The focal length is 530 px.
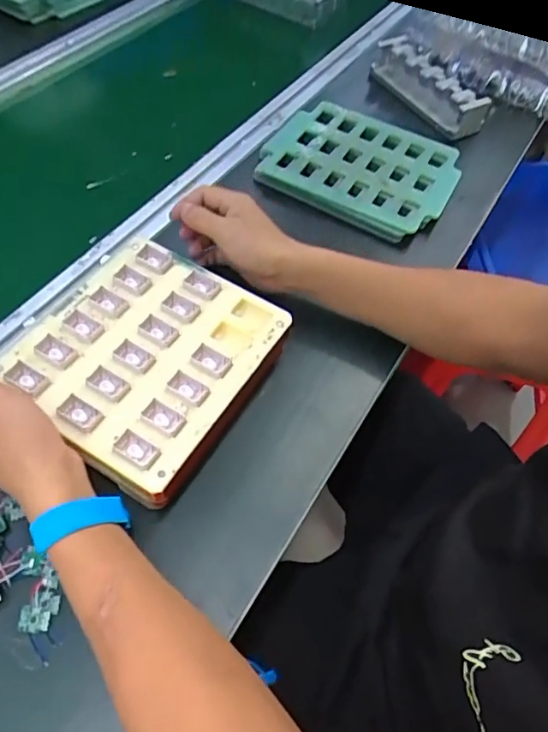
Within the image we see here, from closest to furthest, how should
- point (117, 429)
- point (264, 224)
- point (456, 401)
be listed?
point (117, 429) → point (264, 224) → point (456, 401)

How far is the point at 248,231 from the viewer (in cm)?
48.2

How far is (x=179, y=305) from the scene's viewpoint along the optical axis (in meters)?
0.470

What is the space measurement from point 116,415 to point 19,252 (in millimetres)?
822

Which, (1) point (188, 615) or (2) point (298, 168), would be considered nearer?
(1) point (188, 615)

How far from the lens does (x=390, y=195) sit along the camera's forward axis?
628mm

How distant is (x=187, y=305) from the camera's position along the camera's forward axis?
1.538 ft

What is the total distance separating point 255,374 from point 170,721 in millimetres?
251

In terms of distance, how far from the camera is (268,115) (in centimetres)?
71.7

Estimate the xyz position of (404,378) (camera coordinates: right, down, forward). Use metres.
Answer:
(0.151, 0.014, 0.612)

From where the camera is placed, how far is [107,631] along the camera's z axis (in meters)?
0.307

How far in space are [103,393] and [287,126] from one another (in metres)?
0.468

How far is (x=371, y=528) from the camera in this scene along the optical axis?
1.809 ft

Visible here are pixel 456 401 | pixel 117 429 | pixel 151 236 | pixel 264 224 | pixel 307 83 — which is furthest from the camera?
pixel 456 401

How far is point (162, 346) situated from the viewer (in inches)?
17.45

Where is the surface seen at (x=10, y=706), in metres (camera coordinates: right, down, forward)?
(-0.172, 0.223, 0.345)

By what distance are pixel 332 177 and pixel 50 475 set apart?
1.547ft

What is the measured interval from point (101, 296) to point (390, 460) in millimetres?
364

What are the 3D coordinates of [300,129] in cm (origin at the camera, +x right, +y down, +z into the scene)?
(3.6, -31.2, 69.5)

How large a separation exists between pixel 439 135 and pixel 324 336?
0.393 meters

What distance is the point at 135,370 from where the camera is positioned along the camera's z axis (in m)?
0.427

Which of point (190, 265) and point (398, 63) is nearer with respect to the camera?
point (190, 265)

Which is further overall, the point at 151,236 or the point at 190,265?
the point at 151,236
